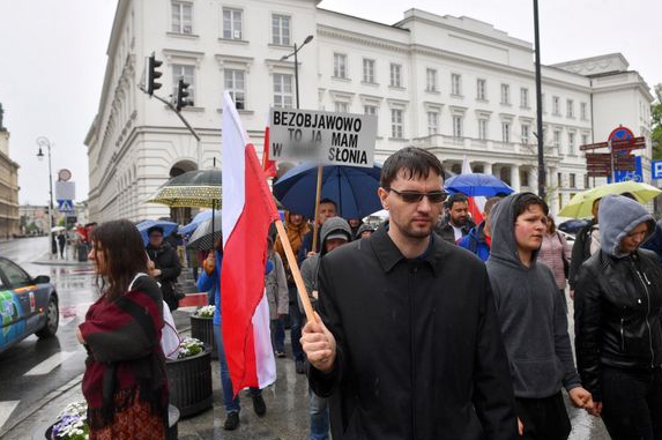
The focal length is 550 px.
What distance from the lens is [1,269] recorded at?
8126mm

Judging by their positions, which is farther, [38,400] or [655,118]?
[655,118]

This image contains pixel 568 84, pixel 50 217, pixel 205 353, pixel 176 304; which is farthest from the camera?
pixel 568 84

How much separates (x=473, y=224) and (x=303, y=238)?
231cm

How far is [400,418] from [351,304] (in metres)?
0.44

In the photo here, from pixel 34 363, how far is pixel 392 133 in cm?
3633

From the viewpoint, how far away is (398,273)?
205 cm

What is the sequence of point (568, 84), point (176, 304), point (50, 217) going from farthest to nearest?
point (568, 84) → point (50, 217) → point (176, 304)

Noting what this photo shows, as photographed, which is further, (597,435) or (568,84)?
(568,84)

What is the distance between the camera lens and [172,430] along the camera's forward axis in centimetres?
337

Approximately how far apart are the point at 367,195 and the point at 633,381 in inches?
150

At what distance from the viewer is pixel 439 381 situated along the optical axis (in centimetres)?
199

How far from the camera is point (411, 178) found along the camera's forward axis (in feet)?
6.84

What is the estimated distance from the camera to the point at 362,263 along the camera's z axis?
208cm

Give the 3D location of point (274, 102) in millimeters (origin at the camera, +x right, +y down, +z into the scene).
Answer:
(-3456, -7206, 33748)

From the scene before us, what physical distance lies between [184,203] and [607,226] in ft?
25.2

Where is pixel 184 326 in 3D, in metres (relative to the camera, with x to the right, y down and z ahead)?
(-2.84, 2.06, 10.65)

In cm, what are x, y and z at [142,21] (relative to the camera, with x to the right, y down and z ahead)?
(-1028, -1085, 3040)

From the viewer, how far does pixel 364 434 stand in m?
1.98

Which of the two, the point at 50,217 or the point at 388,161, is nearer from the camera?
the point at 388,161

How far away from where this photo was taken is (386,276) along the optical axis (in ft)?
6.72

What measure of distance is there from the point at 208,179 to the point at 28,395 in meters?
3.90

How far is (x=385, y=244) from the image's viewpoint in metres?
2.11
